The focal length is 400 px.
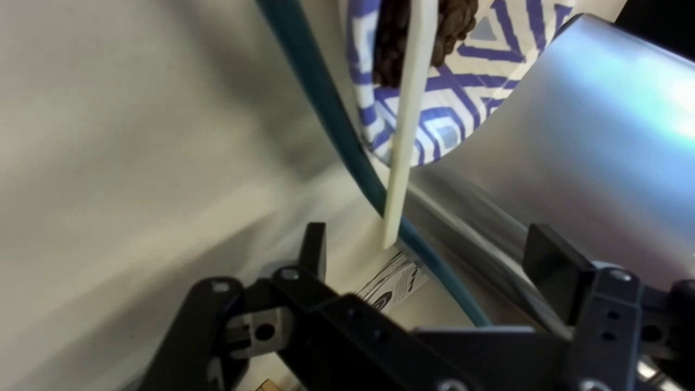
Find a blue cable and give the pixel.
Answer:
[326, 103]

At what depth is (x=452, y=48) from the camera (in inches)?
6.87

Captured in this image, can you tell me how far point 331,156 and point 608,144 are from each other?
17.9 cm

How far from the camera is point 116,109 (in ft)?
0.331

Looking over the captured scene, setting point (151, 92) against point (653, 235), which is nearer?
point (151, 92)

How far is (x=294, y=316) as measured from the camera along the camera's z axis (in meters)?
0.113

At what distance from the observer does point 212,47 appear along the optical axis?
10.9cm

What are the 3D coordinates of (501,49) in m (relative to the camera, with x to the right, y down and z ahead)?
(0.071, -0.069, 0.187)

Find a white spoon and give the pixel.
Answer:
[409, 116]

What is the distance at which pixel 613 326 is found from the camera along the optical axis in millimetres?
88

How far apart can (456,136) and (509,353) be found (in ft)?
0.366

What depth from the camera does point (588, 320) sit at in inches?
3.56

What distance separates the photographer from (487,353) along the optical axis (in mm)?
88

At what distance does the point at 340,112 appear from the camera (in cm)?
11.7

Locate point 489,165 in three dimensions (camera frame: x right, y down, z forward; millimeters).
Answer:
(86, -20, 245)

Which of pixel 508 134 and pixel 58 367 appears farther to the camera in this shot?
pixel 508 134

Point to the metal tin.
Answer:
(602, 142)

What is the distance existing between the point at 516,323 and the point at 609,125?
139mm

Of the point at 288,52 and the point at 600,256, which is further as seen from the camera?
the point at 600,256

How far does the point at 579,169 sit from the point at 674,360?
0.149 meters
